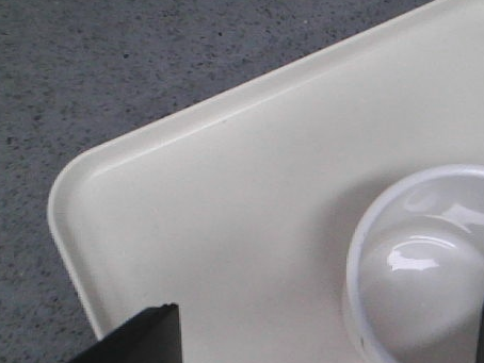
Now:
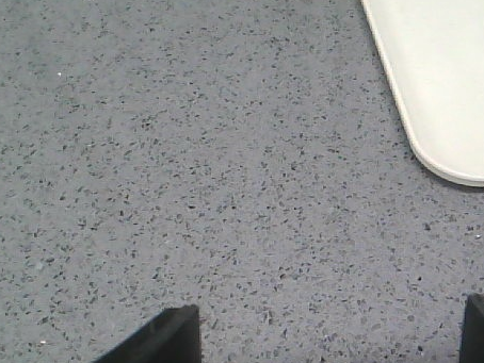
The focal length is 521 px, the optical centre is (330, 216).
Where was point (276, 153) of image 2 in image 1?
out of view
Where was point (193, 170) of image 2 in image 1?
out of view
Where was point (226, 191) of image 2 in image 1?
out of view
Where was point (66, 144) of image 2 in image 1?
out of view
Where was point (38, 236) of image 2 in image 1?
out of view
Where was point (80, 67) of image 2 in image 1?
out of view
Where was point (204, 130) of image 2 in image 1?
out of view
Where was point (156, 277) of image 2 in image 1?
out of view
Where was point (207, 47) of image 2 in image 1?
out of view
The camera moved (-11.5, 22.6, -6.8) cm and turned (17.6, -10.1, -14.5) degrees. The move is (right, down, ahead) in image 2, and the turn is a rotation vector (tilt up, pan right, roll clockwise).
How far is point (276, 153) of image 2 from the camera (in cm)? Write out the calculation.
Same point in image 1: out of view, so can't triangulate
Depth ≈ 27.7 cm
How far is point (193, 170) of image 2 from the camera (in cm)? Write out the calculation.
Same point in image 1: out of view, so can't triangulate
Depth ≈ 27.1 cm
